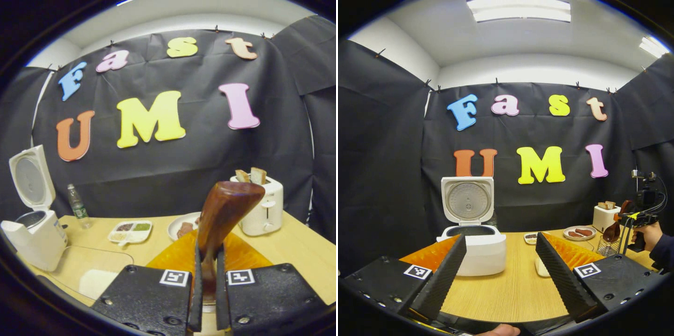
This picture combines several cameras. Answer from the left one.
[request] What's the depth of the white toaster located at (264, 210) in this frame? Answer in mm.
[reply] about 308 mm
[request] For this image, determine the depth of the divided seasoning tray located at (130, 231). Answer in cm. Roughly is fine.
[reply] about 51 cm
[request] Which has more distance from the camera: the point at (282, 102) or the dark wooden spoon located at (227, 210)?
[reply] the point at (282, 102)
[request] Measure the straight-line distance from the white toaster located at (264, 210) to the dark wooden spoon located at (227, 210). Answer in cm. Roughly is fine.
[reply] about 33 cm
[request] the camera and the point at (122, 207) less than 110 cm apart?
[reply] yes
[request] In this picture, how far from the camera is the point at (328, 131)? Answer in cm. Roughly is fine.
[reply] about 39 cm
